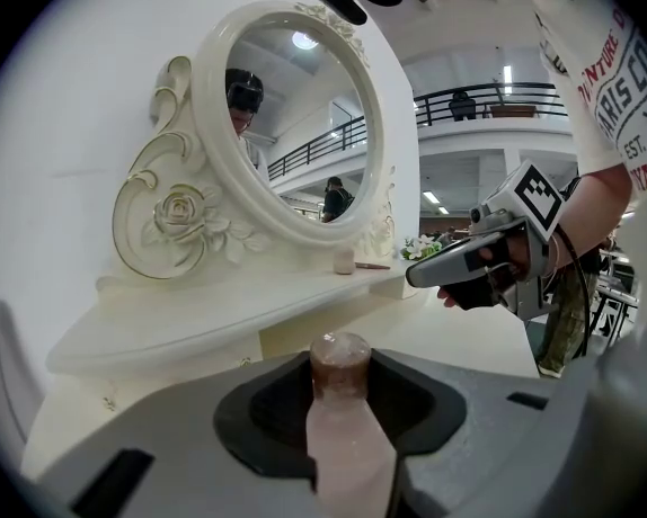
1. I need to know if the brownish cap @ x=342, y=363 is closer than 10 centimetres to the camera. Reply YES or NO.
YES.
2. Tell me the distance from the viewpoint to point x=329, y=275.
Roughly 30.2 centimetres from the viewpoint.
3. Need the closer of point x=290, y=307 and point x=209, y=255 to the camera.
The nearer one is point x=290, y=307.
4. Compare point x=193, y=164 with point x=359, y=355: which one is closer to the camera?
It looks like point x=359, y=355 is nearer.
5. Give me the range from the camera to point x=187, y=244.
18.3 centimetres, roughly.
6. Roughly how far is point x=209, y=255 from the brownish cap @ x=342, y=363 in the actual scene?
It's about 21.7 centimetres.
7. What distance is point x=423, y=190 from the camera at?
About 417.8 centimetres from the camera.
